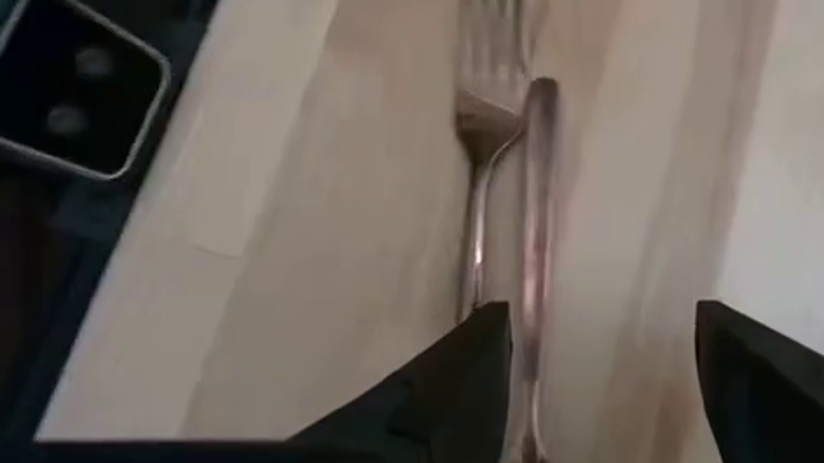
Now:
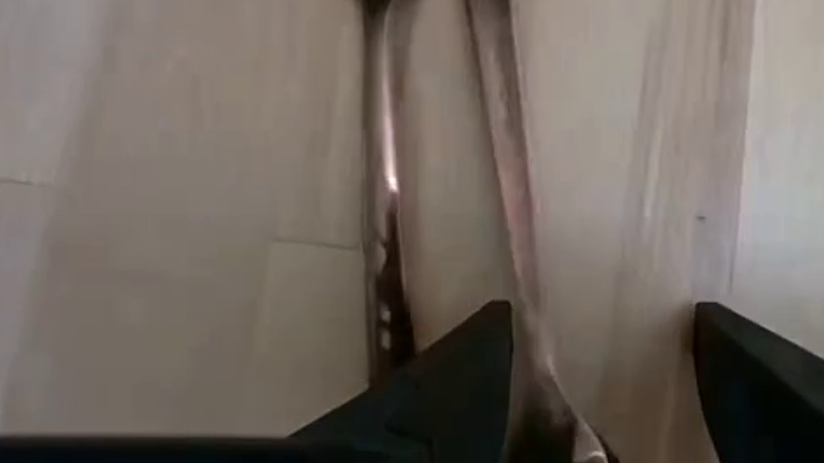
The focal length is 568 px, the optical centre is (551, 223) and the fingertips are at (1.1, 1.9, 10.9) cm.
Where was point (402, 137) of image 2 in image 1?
[486, 254]
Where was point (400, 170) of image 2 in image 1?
[482, 275]
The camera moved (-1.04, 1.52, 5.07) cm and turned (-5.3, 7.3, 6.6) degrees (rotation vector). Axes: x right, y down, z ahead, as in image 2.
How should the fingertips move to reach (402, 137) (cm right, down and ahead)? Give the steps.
Same point in image 1: (486, 254)
Lens distortion: small
Corrected for the turn = (486, 254) rotated by (5.3, -7.3, -6.6) degrees = (413, 213)
Parallax in y = 213 - 137 = 76 px
Pixels from centre = 213 - 223 = -10 px
Depth = (focal length * move down - pixels from centre * move ahead) / parallax = (568 * 1.52 - (-10) * 5.07) / 76 = (863.36 - (-50.7)) / 76 = 914.06 / 76 = 12.0 cm
Right of the camera = (x - centre x) * depth / focal length = (402 - 551) * 12.0 / 568 = -3.1 cm
Down from the camera = (y - centre y) * depth / focal length = (137 - 223) * 12.0 / 568 = -1.8 cm
Offset = (right, down, depth) - fingertips = (-3.1, -1.8, 12.0) - (1.1, 1.9, 10.9) = (-4.2, -3.7, 1.1) cm
Between the fingers? no
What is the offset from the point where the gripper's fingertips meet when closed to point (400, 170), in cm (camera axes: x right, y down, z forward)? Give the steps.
Same point in image 1: (482, 275)
Lens distortion: small
Corrected for the turn = (482, 275) rotated by (5.3, -7.3, -6.6) degrees = (411, 235)
Parallax in y = 235 - 170 = 65 px
Pixels from centre = 235 - 223 = 12 px
Depth = (focal length * move down - pixels from centre * move ahead) / parallax = (568 * 1.52 - 12 * 5.07) / 65 = (863.36 - 60.84) / 65 = 802.52 / 65 = 12.3 cm
Right of the camera = (x - centre x) * depth / focal length = (400 - 551) * 12.3 / 568 = -3.3 cm
Down from the camera = (y - centre y) * depth / focal length = (170 - 223) * 12.3 / 568 = -1.1 cm
Offset = (right, down, depth) - fingertips = (-3.3, -1.1, 12.3) - (1.1, 1.9, 10.9) = (-4.4, -3.0, 1.4) cm
Between the fingers? no
